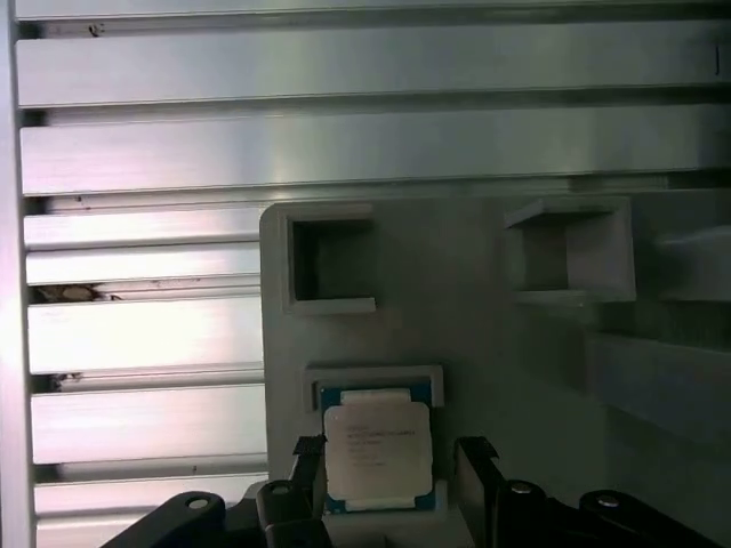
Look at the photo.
Say the depth of the spot at pixel (318, 343).
[A] 89.4 centimeters
[B] 191.3 centimeters
[C] 19.5 centimeters
[D] 41.8 centimeters
C
Give me the range from the camera to the spot at pixel (522, 135).
[A] 31.4 centimeters
[B] 20.6 centimeters
B
How far apart, point to point, are the spot at pixel (318, 343) and the spot at pixel (192, 483)?
[A] 13.8 centimeters
[B] 22.6 centimeters
[C] 8.5 centimeters
C
Let me know the depth of the spot at pixel (78, 387).
[A] 20.0 centimeters
[B] 41.0 centimeters
A
Estimate depth: the spot at pixel (192, 483).
[A] 31.5 centimeters
[B] 19.9 centimeters
B
